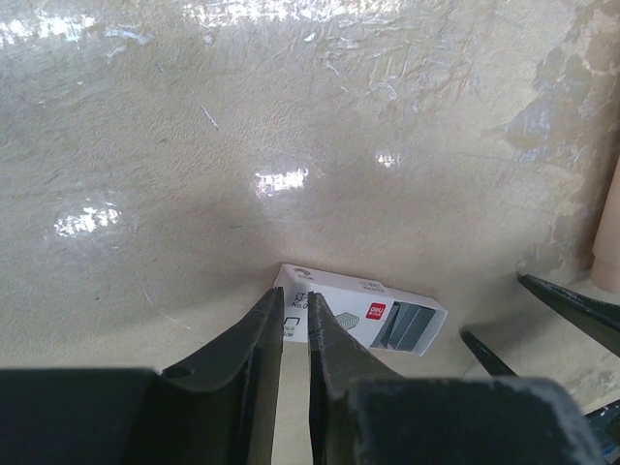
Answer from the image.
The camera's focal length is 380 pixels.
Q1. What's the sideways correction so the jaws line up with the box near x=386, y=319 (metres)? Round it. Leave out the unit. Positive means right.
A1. +0.04

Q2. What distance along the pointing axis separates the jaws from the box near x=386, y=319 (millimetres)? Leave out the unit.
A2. 9

